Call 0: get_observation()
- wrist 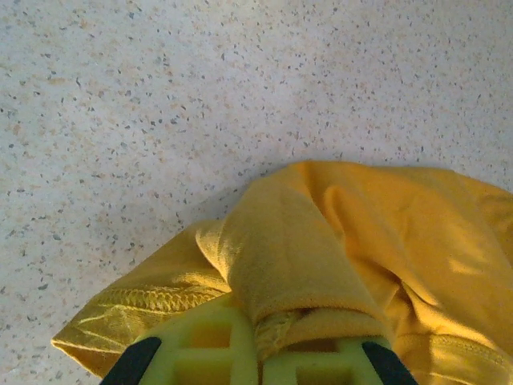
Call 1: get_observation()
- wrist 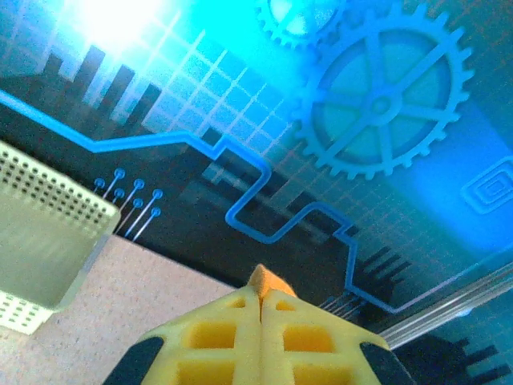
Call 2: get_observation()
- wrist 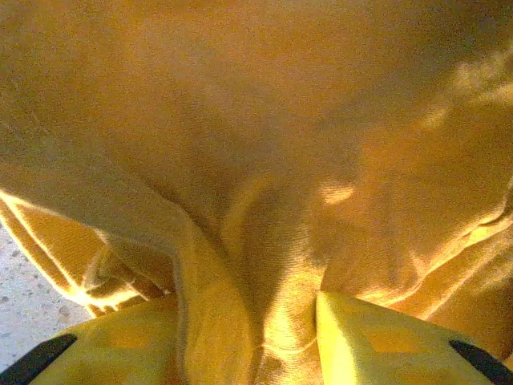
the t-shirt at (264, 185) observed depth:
4 inches
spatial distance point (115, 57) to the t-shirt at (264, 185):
2 inches
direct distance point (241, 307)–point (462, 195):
3 inches
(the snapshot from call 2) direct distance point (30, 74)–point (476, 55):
5 inches
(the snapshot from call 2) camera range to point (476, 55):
4 inches
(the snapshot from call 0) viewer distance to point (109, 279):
7 inches
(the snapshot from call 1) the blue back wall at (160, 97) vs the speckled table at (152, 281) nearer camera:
the blue back wall
